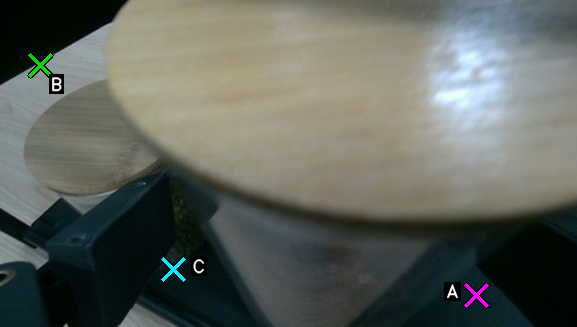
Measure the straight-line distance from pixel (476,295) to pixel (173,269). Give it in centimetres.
Around 17.1 cm
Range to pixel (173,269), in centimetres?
Around 17.3 cm
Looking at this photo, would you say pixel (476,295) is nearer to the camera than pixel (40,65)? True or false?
True
